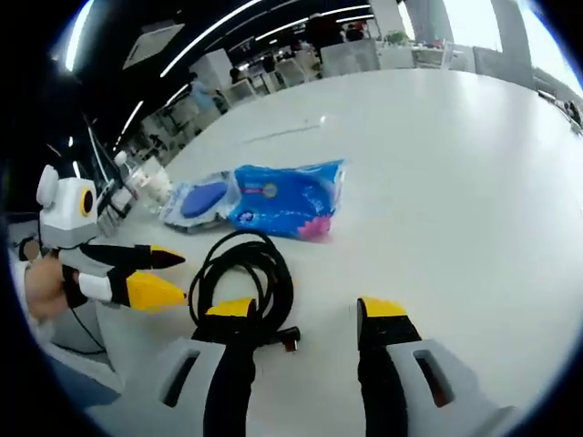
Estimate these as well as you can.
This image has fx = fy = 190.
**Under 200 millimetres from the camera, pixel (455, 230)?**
yes

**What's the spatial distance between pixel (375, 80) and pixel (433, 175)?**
535 millimetres

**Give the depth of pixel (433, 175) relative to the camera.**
171 millimetres

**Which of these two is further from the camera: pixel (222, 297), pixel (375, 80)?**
pixel (375, 80)

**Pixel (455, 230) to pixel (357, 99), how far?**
394 millimetres

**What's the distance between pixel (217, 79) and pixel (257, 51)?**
1851 millimetres

